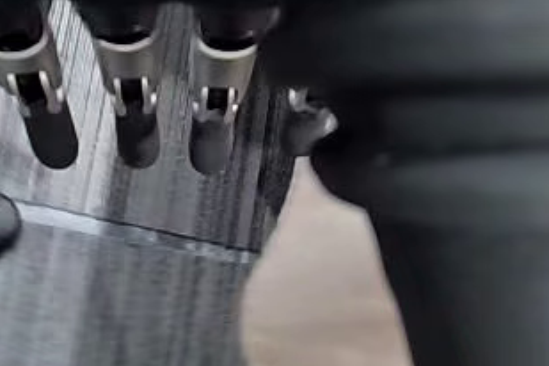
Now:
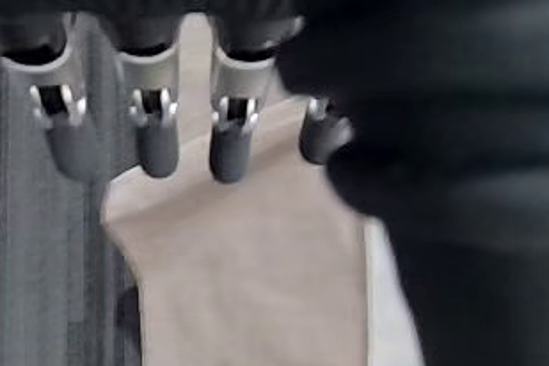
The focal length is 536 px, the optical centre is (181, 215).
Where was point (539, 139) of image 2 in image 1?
on the gripper
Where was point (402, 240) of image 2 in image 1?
on the gripper
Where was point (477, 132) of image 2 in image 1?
on the gripper
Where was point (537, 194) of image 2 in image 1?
on the gripper
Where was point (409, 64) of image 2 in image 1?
on the gripper
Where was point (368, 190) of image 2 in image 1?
on the gripper
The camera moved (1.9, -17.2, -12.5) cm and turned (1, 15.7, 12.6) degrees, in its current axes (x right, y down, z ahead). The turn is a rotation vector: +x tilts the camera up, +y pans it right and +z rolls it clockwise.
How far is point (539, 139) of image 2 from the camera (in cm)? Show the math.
Same point in image 1: it moves with the camera, so can't triangulate
Depth ≈ 5.2 cm
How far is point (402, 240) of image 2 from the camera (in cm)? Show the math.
Same point in image 1: it moves with the camera, so can't triangulate
Depth ≈ 6.4 cm
